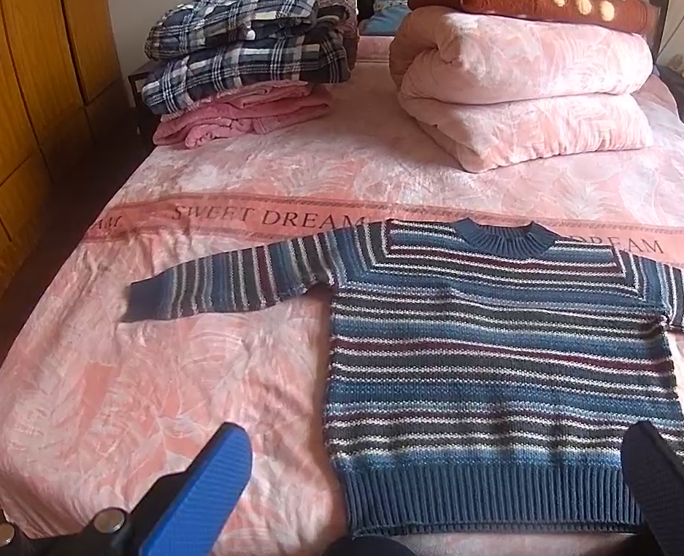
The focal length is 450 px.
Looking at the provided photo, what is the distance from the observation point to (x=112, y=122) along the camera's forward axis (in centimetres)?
210.2

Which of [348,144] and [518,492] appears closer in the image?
[518,492]

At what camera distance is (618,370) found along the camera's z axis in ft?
1.74

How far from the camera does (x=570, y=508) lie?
404 mm

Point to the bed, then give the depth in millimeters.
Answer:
[70, 408], 580 millimeters

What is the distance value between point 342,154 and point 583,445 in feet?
2.57

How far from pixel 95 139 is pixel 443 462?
228.5 centimetres

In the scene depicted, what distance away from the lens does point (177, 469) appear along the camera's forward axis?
50.5 centimetres

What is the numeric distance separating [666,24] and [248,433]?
2.30 metres

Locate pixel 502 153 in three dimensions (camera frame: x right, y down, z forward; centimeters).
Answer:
(33.1, -26.9, 88.5)

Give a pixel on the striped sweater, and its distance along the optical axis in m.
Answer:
(493, 357), 0.570 m

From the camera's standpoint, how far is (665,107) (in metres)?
1.28

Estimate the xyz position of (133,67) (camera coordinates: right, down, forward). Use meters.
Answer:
(-1.182, -1.126, 2.065)

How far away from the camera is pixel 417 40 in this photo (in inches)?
37.38

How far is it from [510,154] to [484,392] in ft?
1.89

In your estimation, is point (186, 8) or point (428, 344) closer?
point (428, 344)

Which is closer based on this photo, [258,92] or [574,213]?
[574,213]

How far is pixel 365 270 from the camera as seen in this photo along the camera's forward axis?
704 mm

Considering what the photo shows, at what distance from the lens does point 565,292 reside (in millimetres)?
648
